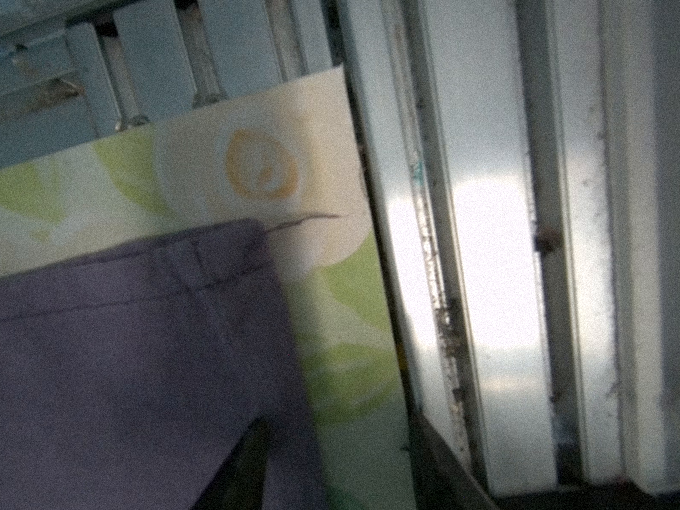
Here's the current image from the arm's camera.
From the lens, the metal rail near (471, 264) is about 0.09 meters away.
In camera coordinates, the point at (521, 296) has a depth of 0.09 meters.
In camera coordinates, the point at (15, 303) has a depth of 0.09 meters.
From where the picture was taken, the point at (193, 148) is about 0.09 meters away.
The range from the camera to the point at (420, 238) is 0.09 meters.
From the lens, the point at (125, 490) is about 0.10 meters away.
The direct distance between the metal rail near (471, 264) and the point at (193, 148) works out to 0.09 meters.
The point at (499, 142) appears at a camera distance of 0.08 meters.
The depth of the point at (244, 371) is 0.09 meters.
